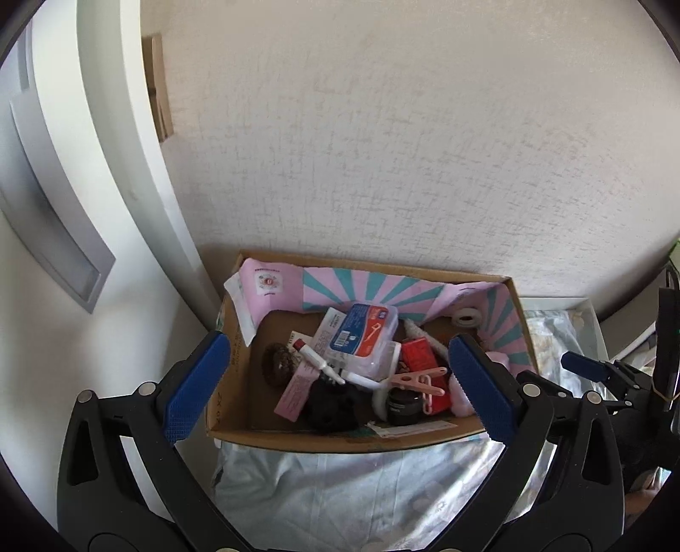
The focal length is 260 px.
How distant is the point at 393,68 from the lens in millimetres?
135

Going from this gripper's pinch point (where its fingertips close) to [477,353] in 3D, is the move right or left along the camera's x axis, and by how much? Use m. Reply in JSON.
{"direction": "right", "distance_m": 0.051}

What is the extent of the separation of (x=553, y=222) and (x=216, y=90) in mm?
360

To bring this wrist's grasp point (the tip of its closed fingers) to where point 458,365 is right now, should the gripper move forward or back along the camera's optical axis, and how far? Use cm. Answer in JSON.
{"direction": "back", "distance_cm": 3.7}

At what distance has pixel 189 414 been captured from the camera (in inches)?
2.57

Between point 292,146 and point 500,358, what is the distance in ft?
0.97

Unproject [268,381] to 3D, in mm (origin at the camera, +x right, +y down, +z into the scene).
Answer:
(-73, 123, 242)

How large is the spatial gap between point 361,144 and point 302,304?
0.19 metres

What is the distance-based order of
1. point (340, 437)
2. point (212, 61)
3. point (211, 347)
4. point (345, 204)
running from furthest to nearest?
point (345, 204) → point (340, 437) → point (212, 61) → point (211, 347)

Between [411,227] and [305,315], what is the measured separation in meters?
0.15

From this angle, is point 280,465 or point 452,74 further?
point 280,465

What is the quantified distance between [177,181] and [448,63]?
24.6 centimetres

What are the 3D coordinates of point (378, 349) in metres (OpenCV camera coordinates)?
(0.038, 0.087, 0.248)

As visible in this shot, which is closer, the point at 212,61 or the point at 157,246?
the point at 212,61

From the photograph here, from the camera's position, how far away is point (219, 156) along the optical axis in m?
0.19

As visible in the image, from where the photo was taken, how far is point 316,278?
0.905 feet

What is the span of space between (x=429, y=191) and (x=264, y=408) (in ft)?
0.86

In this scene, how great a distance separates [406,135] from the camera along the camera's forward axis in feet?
0.58

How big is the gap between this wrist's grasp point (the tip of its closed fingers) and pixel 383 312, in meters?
0.15

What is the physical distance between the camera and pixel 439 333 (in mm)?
305

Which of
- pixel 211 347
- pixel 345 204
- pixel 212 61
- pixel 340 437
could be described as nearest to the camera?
pixel 211 347

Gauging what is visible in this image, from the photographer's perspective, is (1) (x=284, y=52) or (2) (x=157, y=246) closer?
(1) (x=284, y=52)

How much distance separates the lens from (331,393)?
0.704 feet

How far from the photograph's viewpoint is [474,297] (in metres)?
0.30

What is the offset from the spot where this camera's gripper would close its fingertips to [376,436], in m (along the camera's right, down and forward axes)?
(0.031, 0.112, 0.053)

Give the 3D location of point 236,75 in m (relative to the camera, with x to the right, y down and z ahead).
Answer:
(-0.072, -0.130, 0.137)

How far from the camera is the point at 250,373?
0.800 feet
